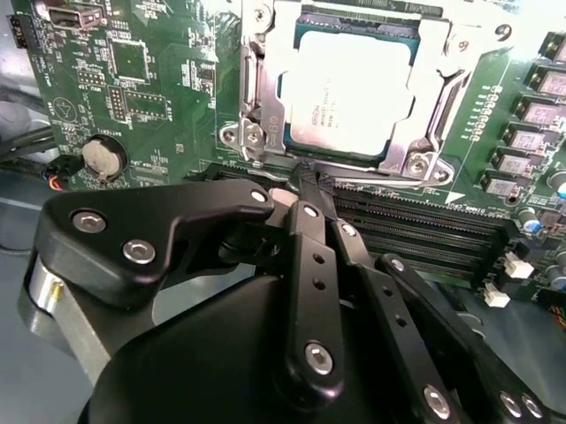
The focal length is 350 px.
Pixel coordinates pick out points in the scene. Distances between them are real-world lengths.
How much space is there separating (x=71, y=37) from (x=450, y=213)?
18.2 cm

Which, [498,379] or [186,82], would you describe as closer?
[498,379]

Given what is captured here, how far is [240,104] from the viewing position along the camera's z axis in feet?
0.474

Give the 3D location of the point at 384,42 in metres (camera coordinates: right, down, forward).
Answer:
(0.035, -0.057, 0.118)

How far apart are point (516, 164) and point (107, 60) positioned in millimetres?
173

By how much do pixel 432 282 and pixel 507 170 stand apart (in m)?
0.074

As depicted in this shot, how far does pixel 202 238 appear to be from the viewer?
0.098 m

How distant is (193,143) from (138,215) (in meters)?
0.092

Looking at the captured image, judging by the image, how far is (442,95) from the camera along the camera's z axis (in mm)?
126

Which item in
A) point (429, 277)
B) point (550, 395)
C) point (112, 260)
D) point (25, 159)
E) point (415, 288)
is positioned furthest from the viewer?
point (25, 159)

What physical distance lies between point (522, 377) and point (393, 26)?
0.495 ft

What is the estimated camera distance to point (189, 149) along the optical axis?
169 millimetres

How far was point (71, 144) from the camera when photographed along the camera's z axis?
182 mm

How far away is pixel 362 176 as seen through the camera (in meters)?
0.155

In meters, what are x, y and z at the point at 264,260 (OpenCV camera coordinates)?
(-0.005, 0.016, 0.111)

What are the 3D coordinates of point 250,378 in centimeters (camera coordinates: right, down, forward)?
(-0.5, 3.0, 6.2)

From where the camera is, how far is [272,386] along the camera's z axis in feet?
0.204

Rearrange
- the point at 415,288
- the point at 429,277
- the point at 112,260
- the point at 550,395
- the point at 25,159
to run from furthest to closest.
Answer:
the point at 25,159 > the point at 429,277 > the point at 550,395 > the point at 415,288 > the point at 112,260

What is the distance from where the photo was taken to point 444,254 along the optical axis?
6.64 inches

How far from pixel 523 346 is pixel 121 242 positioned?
0.178 m

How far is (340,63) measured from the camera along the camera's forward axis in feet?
0.408

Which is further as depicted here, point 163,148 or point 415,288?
point 163,148

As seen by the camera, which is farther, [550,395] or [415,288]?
[550,395]
